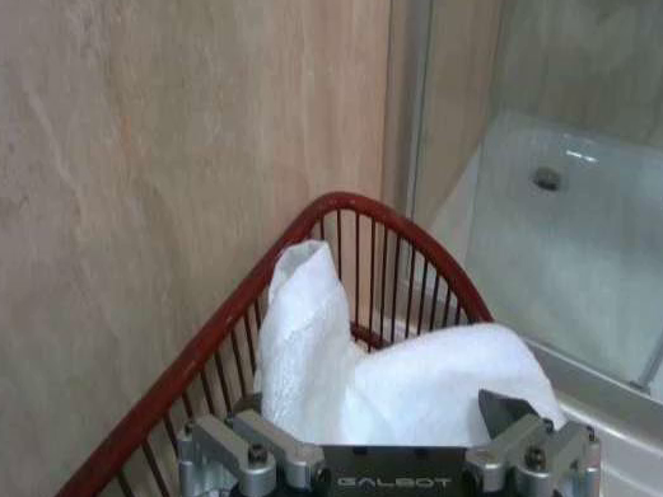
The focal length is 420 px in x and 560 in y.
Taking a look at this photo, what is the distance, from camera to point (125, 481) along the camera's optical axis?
274 mm

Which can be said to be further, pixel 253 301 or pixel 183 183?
pixel 253 301

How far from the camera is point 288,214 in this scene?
400mm

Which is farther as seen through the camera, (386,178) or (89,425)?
(386,178)

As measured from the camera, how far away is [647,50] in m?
0.381

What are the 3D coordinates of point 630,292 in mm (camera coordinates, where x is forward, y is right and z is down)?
(467, 358, 40)

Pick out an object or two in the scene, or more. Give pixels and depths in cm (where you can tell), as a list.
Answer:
- towel [395, 378]
- hamper [330, 202]: 41.5 cm

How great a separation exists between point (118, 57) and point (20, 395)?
0.146m

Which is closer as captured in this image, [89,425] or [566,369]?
[89,425]

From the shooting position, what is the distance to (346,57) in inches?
16.60

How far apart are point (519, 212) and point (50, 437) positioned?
0.489 metres

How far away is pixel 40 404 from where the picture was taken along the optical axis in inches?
9.50

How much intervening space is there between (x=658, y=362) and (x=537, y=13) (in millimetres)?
352

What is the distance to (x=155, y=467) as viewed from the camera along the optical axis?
0.971ft

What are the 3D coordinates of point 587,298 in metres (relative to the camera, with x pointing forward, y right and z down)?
(0.496, 0.322, 0.046)

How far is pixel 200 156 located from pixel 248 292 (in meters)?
0.094

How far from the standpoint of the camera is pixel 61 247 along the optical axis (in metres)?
0.232

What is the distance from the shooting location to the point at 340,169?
0.468m
